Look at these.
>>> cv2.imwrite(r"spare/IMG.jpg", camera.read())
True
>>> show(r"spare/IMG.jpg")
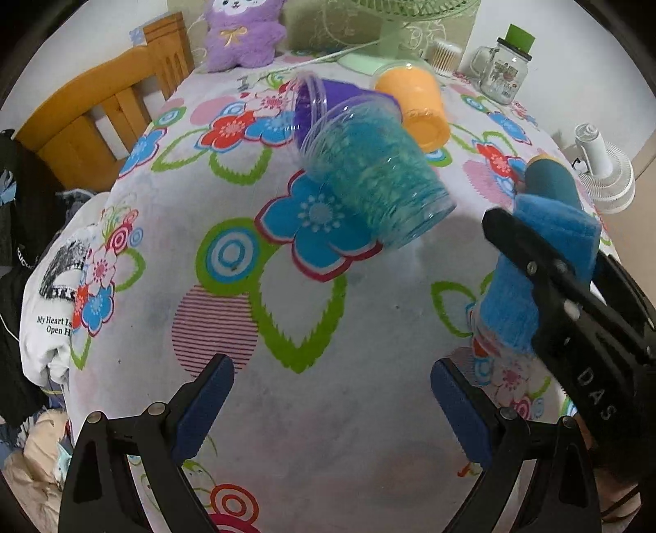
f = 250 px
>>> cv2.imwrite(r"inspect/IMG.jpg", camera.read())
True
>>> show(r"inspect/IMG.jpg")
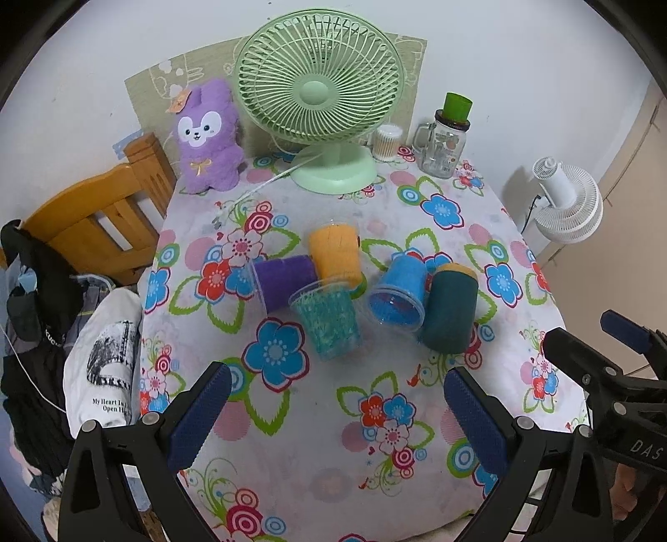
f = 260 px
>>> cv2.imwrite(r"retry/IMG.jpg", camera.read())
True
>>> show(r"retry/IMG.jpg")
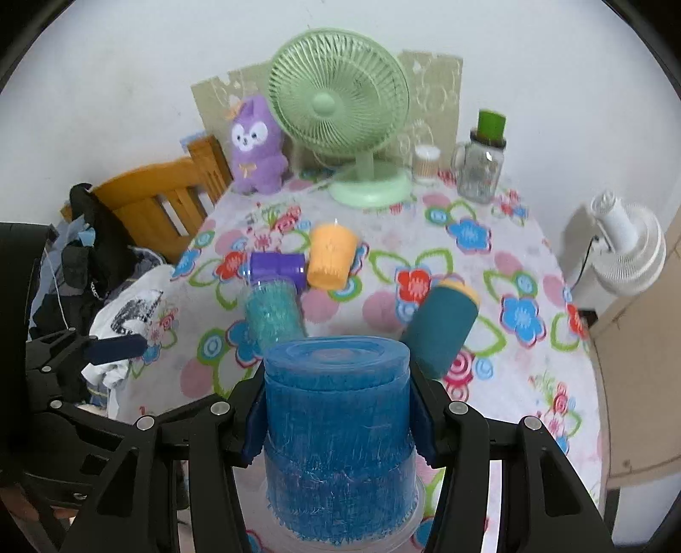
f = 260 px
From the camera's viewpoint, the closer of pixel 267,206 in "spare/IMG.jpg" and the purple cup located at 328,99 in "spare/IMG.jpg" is the purple cup located at 328,99 in "spare/IMG.jpg".
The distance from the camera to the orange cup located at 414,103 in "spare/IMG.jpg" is 161 millimeters.
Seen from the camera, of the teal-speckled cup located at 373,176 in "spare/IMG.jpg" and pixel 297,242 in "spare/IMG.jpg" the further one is pixel 297,242 in "spare/IMG.jpg".
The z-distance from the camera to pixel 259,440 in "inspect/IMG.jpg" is 260 millimeters.
